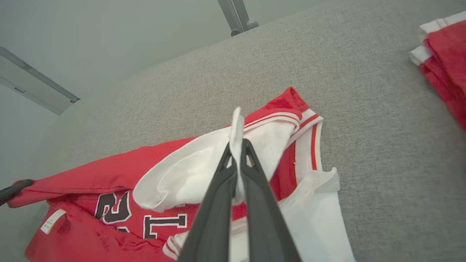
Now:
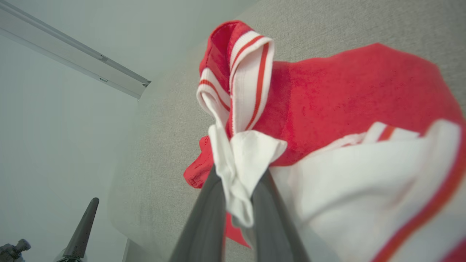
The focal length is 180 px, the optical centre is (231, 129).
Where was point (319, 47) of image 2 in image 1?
[221, 92]
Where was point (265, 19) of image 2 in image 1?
[190, 58]
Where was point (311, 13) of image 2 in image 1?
[223, 61]
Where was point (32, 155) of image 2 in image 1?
out of view
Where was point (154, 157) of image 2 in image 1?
hidden
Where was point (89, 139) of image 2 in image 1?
out of view
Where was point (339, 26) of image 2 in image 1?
[238, 77]
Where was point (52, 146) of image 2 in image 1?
out of view
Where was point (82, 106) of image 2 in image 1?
out of view
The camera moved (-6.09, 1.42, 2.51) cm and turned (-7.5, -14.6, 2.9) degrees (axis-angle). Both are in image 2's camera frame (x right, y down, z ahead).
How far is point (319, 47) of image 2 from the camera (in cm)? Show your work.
Match in image 1: (221, 92)
Lens distortion: small
With the camera's turn undone = (221, 92) rotated by (7.5, 14.6, -2.9) degrees = (265, 65)
Shift in x = 265 − 319 = -54 px
Pixels from centre = 265 − 231 = 34 px
Depth = (focal length × move right − pixels from centre × move ahead) ÷ shift = (180 × (-6.09) − 34 × 2.51) ÷ (-54) = (-1096.2 − 85.34) ÷ (-54) = -1181.54 ÷ (-54) = 21.9 cm
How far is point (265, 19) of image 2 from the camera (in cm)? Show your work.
Match in image 1: (190, 58)
Lens distortion: small
With the camera's turn undone = (190, 58) rotated by (7.5, 14.6, -2.9) degrees = (231, 33)
Shift in x = 231 − 265 = -34 px
Pixels from centre = 231 − 231 = 0 px
Depth = (focal length × move right − pixels from centre × move ahead) ÷ shift = (180 × (-6.09) − 0 × 2.51) ÷ (-34) = (-1096.2 − 0) ÷ (-34) = -1096.2 ÷ (-34) = 32.2 cm
